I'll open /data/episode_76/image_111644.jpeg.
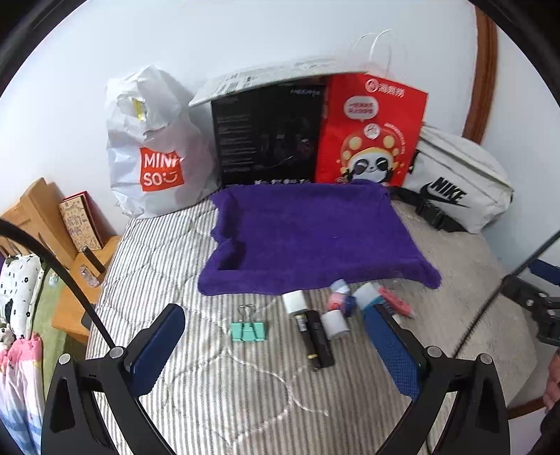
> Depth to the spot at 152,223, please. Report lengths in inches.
Approximately 15.9 in.
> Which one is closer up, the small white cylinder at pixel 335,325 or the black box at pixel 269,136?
The small white cylinder.
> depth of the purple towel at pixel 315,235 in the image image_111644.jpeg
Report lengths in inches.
Approximately 14.8 in.
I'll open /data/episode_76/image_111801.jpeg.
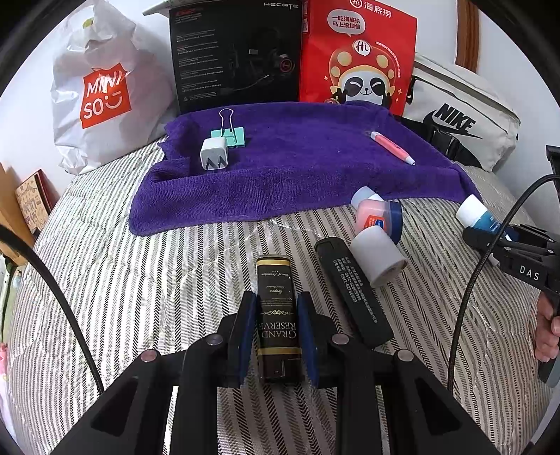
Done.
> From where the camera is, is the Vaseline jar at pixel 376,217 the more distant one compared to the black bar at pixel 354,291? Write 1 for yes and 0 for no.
1
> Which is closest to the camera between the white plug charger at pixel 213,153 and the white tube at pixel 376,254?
The white tube.
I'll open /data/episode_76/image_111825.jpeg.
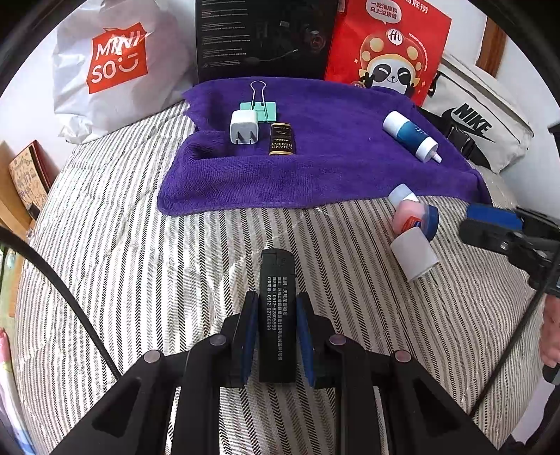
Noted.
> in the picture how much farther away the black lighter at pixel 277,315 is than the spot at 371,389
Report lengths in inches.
Approximately 2.4 in.
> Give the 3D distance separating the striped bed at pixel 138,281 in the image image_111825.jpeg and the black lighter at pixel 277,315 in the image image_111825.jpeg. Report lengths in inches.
Approximately 3.8 in.
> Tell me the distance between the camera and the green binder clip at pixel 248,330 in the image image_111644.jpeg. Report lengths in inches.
Approximately 9.7 in.
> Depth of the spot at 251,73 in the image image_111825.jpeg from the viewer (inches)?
Approximately 10.9 in.
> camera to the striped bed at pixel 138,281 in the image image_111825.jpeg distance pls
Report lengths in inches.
Approximately 4.7 in.
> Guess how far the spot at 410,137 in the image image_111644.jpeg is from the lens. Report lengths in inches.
Approximately 15.4 in.
